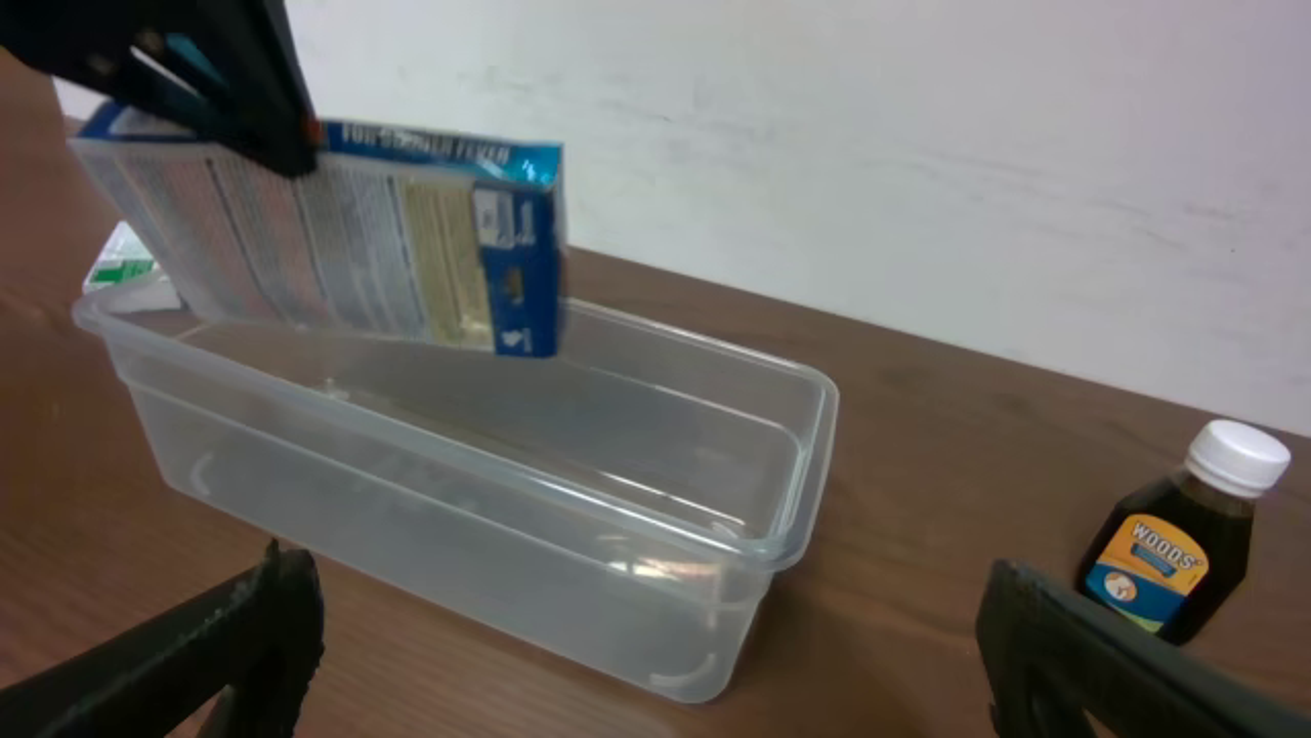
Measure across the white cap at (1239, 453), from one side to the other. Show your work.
True span ≈ 3.0 cm
Edges: (1221, 490), (1253, 428)
Span in pixels = √((1253 − 1221)² + (490 − 428)²) = 70 px
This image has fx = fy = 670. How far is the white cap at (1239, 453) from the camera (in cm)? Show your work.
Depth = focal length × true span ÷ span in pixels = 670 × 3.0 ÷ 70 = 28.7 cm
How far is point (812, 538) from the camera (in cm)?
35.1
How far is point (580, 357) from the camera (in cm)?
35.3
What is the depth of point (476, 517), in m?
0.256
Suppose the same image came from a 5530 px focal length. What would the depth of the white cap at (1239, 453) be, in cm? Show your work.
Depth = focal length × true span ÷ span in pixels = 5530 × 3.0 ÷ 70 = 237.0 cm
